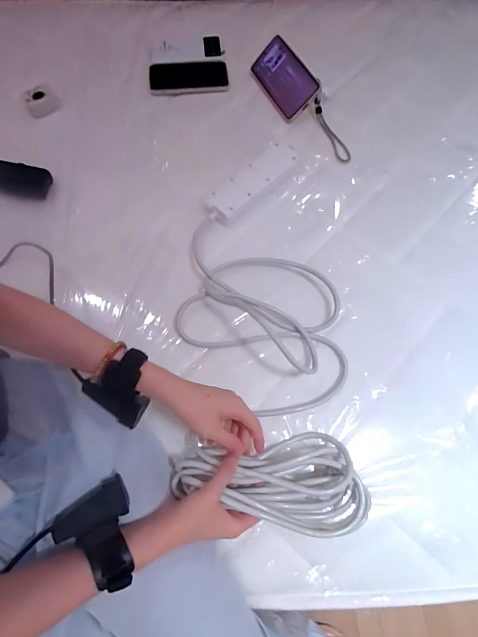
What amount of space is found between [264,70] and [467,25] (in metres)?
0.489

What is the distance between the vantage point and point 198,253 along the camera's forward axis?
0.542 meters

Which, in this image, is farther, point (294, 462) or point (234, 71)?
point (234, 71)

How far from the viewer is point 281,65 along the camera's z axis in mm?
698

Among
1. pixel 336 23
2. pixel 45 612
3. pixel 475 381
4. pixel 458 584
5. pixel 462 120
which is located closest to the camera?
pixel 45 612

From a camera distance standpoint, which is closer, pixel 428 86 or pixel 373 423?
pixel 373 423

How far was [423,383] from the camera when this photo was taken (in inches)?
19.62

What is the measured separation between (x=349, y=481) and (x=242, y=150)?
1.791 ft

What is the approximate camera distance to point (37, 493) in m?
0.350

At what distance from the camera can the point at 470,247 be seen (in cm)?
59.5

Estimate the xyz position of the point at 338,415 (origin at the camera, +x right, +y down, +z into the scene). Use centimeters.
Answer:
(13.4, 13.1, 47.3)

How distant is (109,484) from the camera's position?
0.359 metres

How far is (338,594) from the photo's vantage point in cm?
41.7

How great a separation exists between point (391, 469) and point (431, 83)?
29.37 inches

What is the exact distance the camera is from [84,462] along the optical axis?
0.385 meters

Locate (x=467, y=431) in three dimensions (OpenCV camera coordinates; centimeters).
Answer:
(30.3, 15.1, 46.9)

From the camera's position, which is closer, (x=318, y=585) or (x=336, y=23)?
(x=318, y=585)

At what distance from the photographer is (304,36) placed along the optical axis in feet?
2.516

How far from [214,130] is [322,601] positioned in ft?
2.471

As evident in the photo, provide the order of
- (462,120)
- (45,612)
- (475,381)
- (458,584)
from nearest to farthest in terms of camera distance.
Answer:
(45,612) < (458,584) < (475,381) < (462,120)

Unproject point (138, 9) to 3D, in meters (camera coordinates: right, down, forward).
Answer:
(-0.243, -0.741, 0.860)

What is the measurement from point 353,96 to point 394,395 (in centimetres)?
58.8

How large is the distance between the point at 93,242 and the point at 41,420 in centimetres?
33.2
